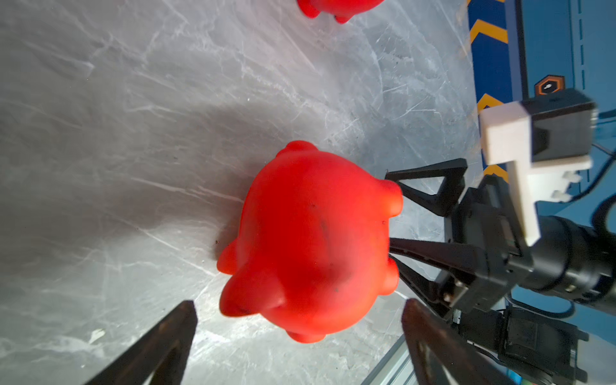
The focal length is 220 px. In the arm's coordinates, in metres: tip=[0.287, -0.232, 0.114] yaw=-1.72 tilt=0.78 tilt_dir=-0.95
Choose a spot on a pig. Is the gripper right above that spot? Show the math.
Pig: at (310, 239)
Spot straight below the gripper: (301, 311)
Gap right in the picture: about 0.005 m
Gap up in the picture: about 0.029 m
Picture right, in the arm's axes = (cos(yaw), sin(yaw)) = (cos(-1.72), sin(-1.72)) = (-0.149, -0.989)
Picture up, in the arm's axes = (-sin(yaw), cos(yaw)) = (0.989, -0.149)
Move = gap right * picture right + gap up * picture up = 0.005 * (-0.149, -0.989) + 0.029 * (0.989, -0.149) = (0.028, -0.009) m
Goal = tip + move = (0.287, -0.232) + (0.028, -0.009) = (0.315, -0.241) m
Length of the move = sqrt(0.028^2 + (-0.009)^2) = 0.029 m
Lined up (within 0.02 m)? 0.029 >= 0.02, so no
